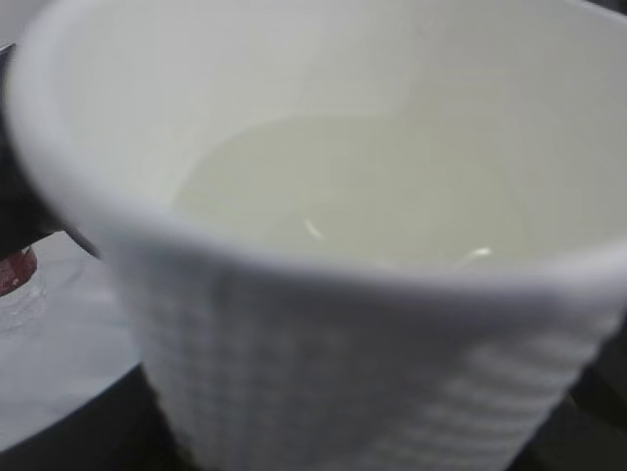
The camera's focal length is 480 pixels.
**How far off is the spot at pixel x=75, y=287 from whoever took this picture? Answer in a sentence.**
That's 406 millimeters.

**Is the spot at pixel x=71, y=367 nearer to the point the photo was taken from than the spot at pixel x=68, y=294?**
Yes

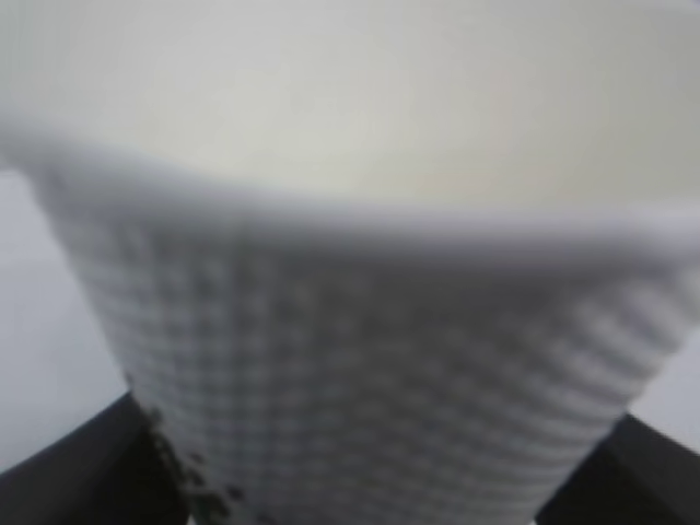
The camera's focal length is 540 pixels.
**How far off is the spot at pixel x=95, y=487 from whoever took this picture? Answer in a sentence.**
That's 69 millimeters.

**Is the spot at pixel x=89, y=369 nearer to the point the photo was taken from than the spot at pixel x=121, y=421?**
No

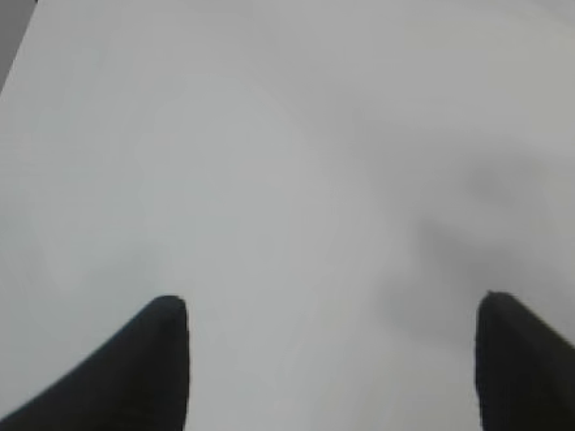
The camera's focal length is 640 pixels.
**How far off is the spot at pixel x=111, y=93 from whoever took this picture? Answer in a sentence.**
That's 515 millimeters.

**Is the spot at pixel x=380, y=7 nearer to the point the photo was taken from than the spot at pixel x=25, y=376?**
No

